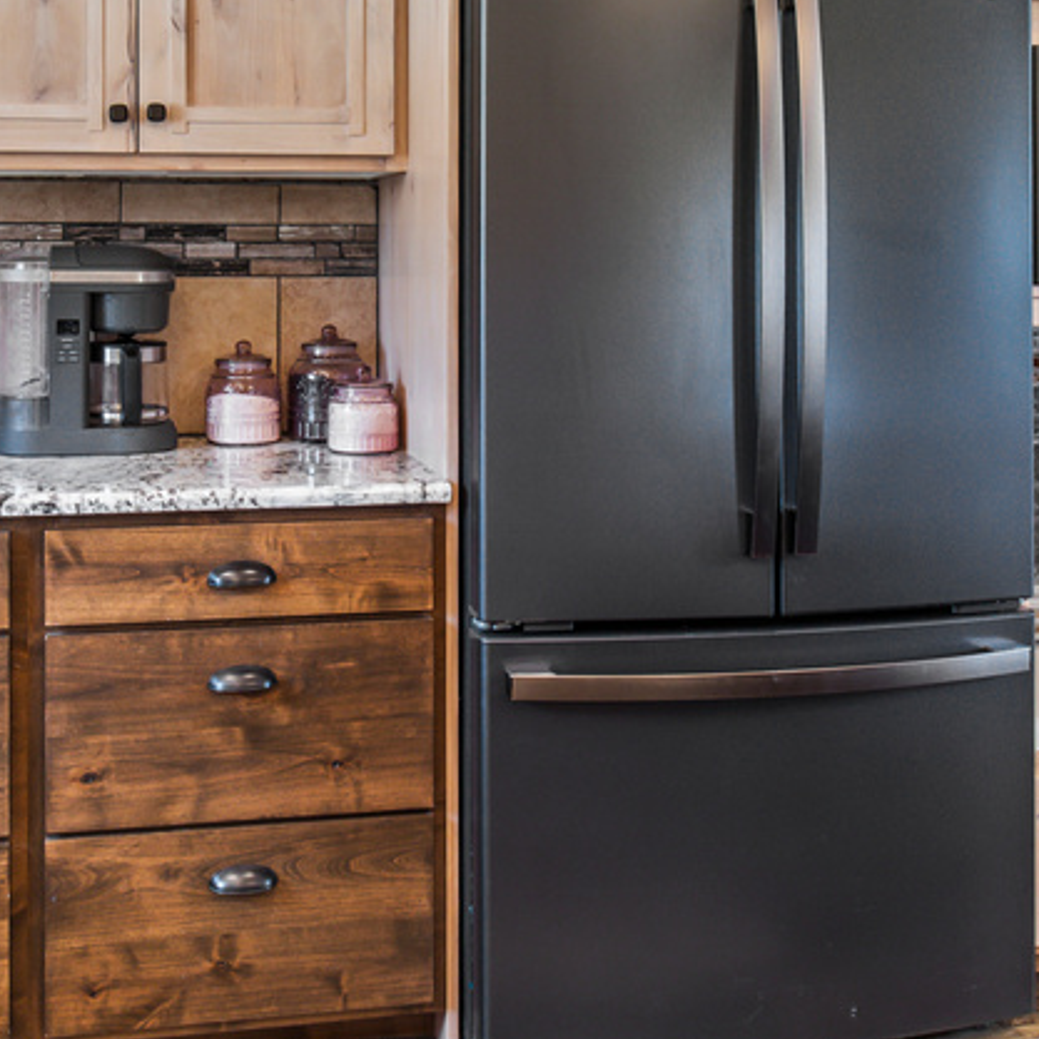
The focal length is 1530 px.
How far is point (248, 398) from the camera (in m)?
2.629
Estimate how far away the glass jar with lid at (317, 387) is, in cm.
267.0
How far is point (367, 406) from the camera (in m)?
2.492
